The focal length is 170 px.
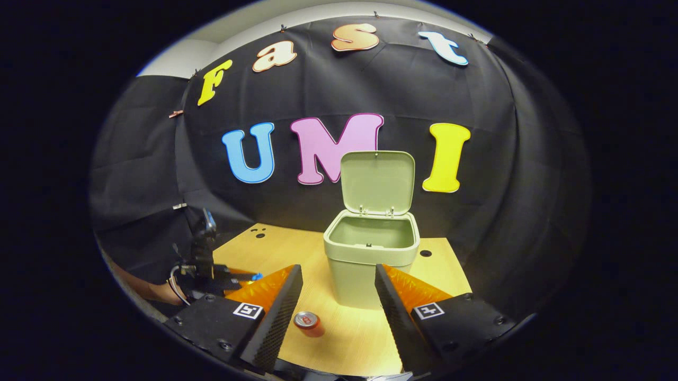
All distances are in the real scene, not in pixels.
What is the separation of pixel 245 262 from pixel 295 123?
693mm

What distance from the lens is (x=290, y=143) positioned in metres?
0.638

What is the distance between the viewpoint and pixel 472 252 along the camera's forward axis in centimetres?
64.5

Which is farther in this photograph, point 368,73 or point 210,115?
point 210,115

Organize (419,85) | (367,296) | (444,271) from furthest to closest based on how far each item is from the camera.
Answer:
(444,271) → (419,85) → (367,296)

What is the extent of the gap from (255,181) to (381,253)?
685mm

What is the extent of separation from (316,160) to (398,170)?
352 millimetres

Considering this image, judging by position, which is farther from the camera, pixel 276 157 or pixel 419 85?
pixel 276 157

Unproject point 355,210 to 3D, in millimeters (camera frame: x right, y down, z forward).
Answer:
(46, 46, 496)

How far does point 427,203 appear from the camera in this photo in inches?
24.83

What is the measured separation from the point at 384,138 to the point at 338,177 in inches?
9.54

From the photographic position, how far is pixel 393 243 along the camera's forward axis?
19.68 inches

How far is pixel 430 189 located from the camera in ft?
1.962

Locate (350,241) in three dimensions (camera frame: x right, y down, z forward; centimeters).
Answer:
(3.5, 16.2, 52.9)

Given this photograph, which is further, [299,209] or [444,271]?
[299,209]

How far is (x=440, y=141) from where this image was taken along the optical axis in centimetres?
49.9

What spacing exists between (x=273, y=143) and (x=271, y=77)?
13.69 inches

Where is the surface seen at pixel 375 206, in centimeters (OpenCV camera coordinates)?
(10.3, 2.9, 47.2)

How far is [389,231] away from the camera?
1.622 feet

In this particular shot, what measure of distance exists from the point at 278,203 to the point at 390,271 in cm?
77.1

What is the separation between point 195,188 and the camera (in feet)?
2.445

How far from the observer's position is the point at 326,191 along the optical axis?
709mm

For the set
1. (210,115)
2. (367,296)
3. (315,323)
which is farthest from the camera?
(210,115)
